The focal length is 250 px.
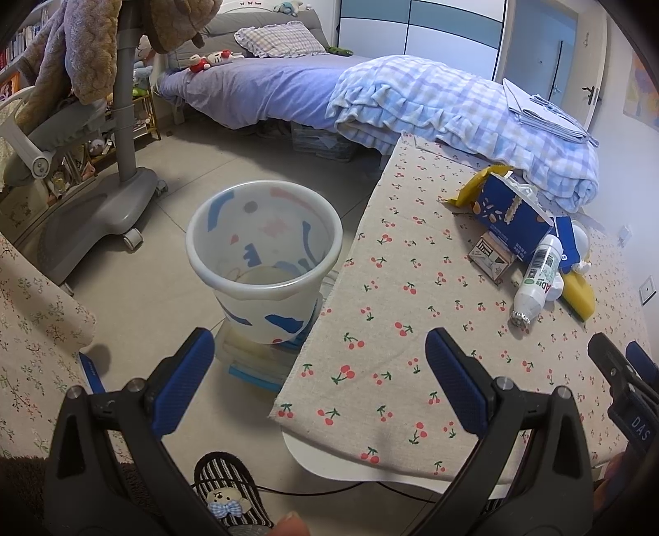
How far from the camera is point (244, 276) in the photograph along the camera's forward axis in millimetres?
450

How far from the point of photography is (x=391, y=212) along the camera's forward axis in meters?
0.31

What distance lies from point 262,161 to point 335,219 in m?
0.82

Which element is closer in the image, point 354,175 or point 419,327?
point 419,327

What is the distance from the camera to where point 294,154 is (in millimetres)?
1041

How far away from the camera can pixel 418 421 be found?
0.500ft

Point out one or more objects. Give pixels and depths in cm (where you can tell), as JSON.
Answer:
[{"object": "striped slipper", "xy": [231, 490]}, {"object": "white patterned bin", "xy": [263, 256], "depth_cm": 45.0}, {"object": "grey wheeled stand", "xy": [120, 164], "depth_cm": 64.7}]

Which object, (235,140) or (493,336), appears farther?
(235,140)

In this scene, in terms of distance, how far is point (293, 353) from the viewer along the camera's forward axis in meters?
0.38

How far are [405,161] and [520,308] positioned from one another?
317mm

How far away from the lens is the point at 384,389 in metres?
0.17

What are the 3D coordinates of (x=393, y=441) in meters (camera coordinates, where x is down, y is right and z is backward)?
(0.130, 0.053, -0.142)

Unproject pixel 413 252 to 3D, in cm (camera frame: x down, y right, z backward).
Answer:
(-0.8, 10.4, -26.8)

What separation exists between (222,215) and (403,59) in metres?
0.62

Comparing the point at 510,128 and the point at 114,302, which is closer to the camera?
the point at 510,128

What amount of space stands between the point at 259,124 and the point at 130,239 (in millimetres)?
878

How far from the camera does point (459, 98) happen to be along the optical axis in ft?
1.36

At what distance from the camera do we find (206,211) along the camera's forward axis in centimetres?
30.3
